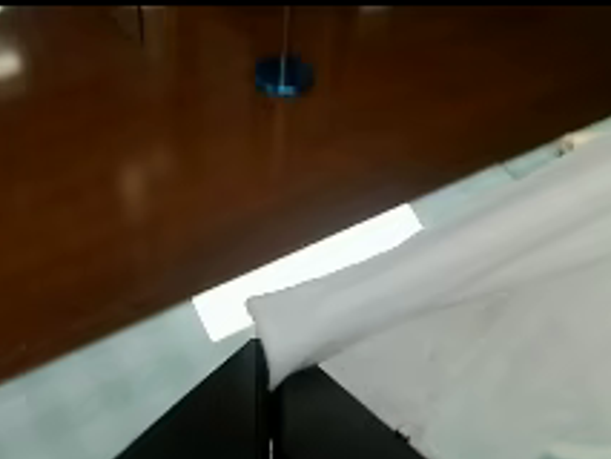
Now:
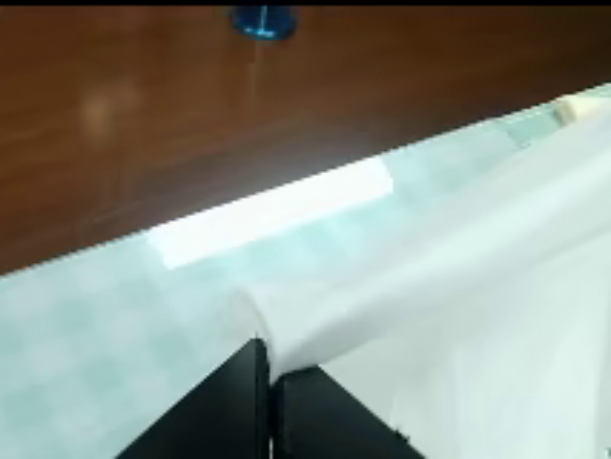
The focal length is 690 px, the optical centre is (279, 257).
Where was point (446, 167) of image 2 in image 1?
[458, 212]
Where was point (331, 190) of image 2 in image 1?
[350, 245]
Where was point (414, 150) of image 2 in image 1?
[427, 199]
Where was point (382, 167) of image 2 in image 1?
[398, 218]
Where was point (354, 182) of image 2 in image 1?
[371, 235]
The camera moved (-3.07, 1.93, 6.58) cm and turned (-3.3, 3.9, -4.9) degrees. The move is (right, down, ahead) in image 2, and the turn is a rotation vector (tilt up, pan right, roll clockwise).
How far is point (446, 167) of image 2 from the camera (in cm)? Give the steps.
Same point in image 1: (458, 212)
Lens distortion: small
With the camera's turn undone = (458, 212) rotated by (3.3, -3.9, 4.9) degrees = (414, 186)
Shift in x = 414 - 446 = -32 px
Pixels from centre = 414 - 279 = 135 px
Depth = (focal length * move right - pixels from centre * move ahead) / shift = (690 * (-3.07) - 135 * 6.58) / (-32) = (-2118.3 - 888.3) / (-32) = -3006.6 / (-32) = 94.0 cm
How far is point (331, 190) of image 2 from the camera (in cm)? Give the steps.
Same point in image 1: (350, 245)
Lens distortion: small
With the camera's turn undone = (350, 245) rotated by (3.3, -3.9, 4.9) degrees = (305, 209)
Shift in x = 305 - 331 = -26 px
Pixels from centre = 305 - 279 = 26 px
Depth = (focal length * move right - pixels from centre * move ahead) / shift = (690 * (-3.07) - 26 * 6.58) / (-26) = (-2118.3 - 171.08) / (-26) = -2289.38 / (-26) = 88.1 cm
